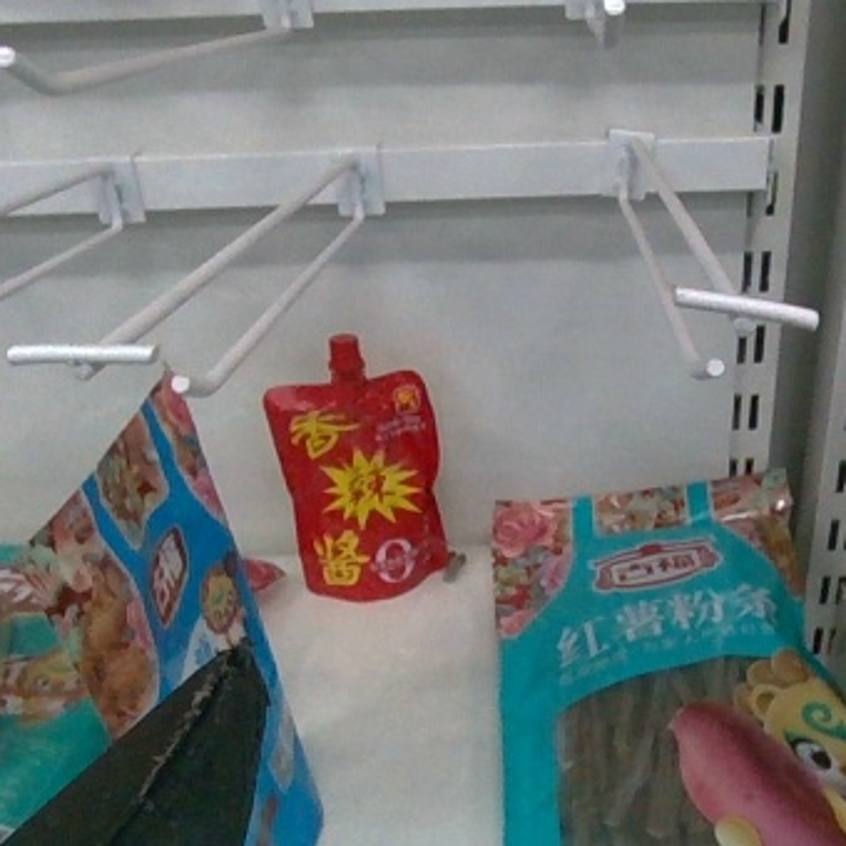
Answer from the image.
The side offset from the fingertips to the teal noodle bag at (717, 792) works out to 5.7cm to the right.
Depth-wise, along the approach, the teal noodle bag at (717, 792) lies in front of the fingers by 23.3cm.
